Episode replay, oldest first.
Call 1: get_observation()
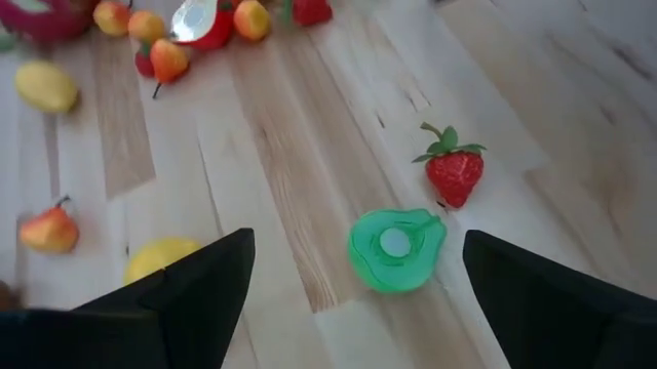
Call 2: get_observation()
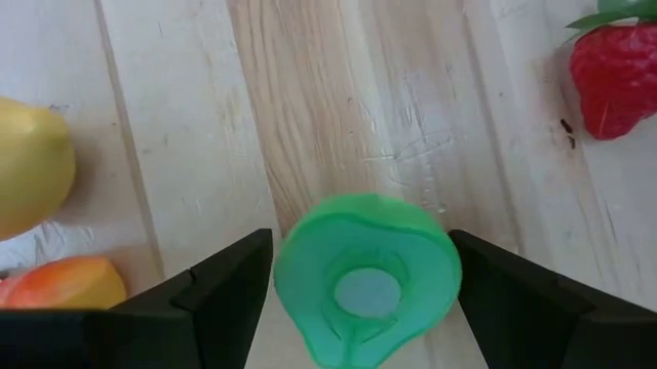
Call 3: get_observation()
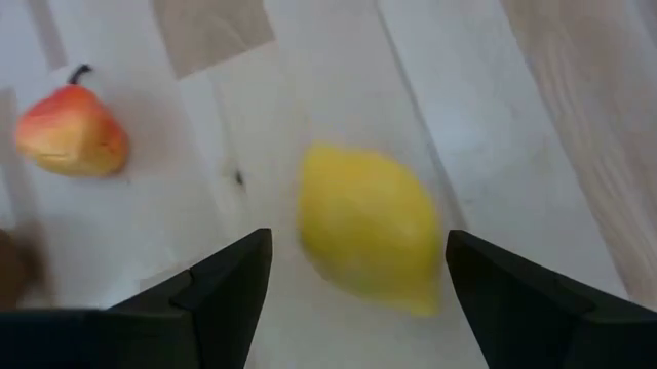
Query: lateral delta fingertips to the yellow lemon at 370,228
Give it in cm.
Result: right by 0.3
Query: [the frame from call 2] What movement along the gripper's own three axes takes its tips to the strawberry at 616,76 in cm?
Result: right by 6.8, up by 5.2 and back by 0.1
